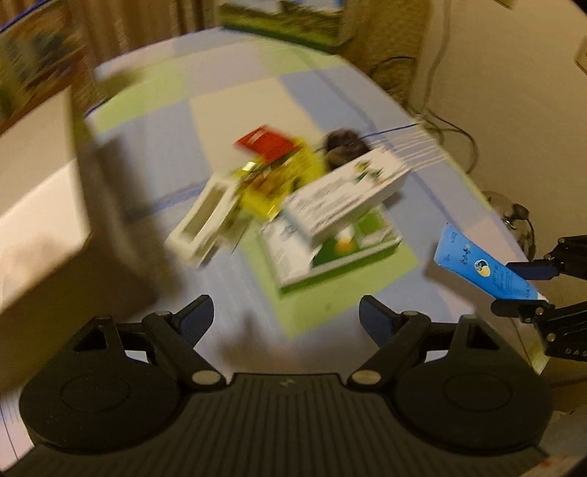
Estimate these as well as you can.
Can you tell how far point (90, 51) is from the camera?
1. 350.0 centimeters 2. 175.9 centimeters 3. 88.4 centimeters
3. 88.4 centimeters

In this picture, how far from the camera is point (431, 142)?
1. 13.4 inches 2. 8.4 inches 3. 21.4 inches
1. 13.4 inches

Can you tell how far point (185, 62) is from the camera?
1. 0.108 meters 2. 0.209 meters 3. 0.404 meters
3. 0.404 meters

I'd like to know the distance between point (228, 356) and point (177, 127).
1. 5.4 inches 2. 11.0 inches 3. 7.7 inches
2. 11.0 inches

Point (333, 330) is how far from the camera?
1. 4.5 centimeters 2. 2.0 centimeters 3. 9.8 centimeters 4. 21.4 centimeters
4. 21.4 centimeters

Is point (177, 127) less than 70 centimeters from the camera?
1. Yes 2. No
1. Yes

